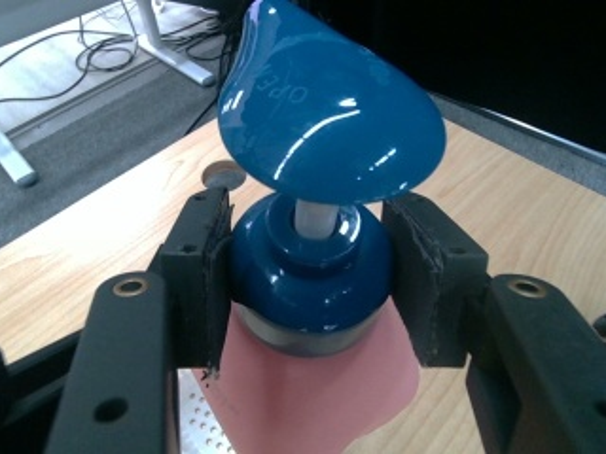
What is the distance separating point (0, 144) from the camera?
137.8 cm

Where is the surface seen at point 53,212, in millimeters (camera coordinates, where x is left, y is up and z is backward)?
(784, 45, -1245)

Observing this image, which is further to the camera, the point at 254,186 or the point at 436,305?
the point at 254,186

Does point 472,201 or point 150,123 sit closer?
point 472,201

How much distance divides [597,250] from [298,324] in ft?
1.357

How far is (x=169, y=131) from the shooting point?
1.488 metres

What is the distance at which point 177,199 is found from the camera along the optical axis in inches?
16.74

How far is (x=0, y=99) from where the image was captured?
1593mm

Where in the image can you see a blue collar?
(309, 284)

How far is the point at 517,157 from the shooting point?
466 millimetres

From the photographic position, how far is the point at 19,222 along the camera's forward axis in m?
1.220

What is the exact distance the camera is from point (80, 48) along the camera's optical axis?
1.828m

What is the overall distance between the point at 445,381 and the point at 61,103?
1765 millimetres

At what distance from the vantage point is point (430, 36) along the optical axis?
1144mm

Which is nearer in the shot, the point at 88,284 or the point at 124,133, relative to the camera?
the point at 88,284

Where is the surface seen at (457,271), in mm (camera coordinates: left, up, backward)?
(-27, -8, -75)

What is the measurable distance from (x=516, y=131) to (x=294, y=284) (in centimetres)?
161.3

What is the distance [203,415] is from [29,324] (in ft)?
0.579
